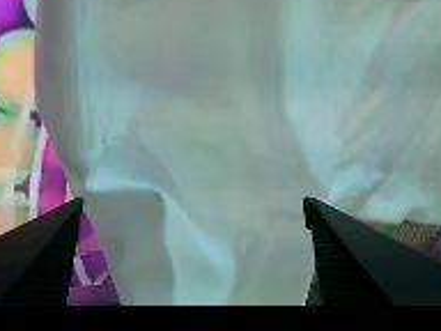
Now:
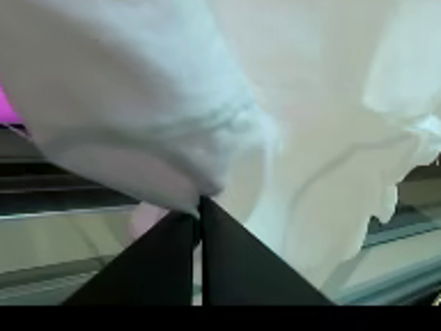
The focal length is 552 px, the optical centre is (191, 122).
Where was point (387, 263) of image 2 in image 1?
out of view
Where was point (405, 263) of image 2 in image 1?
out of view
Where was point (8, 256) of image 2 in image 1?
out of view
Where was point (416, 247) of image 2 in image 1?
out of view
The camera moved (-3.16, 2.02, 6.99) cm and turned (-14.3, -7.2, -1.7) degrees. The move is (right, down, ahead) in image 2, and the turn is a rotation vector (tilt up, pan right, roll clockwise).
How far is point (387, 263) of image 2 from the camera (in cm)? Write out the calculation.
Match in image 1: out of view, so can't triangulate
Estimated depth ≈ 42.2 cm
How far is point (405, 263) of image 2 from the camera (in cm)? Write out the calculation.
Match in image 1: out of view, so can't triangulate
Estimated depth ≈ 44.2 cm
